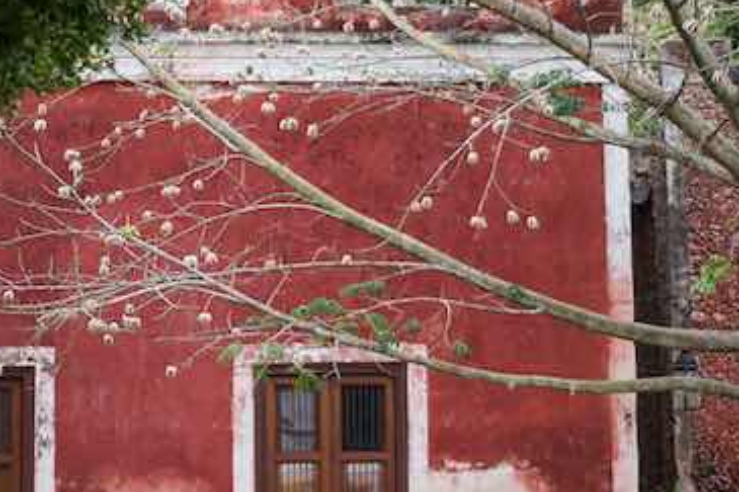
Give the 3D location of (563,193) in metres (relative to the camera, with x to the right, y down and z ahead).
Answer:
(1.46, -0.40, 14.06)

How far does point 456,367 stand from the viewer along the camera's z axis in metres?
11.7

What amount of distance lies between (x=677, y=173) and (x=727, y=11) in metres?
3.47

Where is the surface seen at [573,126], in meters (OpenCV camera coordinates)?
(1.27, -0.75, 11.68)

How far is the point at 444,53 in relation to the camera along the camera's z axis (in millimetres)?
11952

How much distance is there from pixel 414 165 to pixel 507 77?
3291 millimetres

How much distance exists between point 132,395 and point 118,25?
245 inches

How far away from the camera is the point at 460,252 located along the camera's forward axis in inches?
550

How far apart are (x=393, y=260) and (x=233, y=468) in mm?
1954

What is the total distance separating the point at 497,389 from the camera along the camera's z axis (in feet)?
45.5

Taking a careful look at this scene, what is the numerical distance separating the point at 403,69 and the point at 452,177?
0.89 metres

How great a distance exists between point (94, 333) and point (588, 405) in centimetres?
372

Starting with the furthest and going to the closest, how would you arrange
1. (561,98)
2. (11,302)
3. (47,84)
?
(11,302)
(561,98)
(47,84)

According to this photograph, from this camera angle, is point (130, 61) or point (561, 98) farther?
point (130, 61)

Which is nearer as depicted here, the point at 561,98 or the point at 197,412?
the point at 561,98

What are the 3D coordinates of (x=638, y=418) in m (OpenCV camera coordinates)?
(2.13, 1.37, 14.91)

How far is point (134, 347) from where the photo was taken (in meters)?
13.6

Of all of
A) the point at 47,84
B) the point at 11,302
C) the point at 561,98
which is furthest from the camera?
the point at 11,302

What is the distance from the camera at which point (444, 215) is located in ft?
46.0

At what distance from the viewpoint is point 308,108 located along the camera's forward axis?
13850 millimetres

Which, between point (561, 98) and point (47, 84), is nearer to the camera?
point (47, 84)

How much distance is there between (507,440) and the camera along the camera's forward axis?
1390 centimetres

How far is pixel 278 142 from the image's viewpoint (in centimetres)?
1388
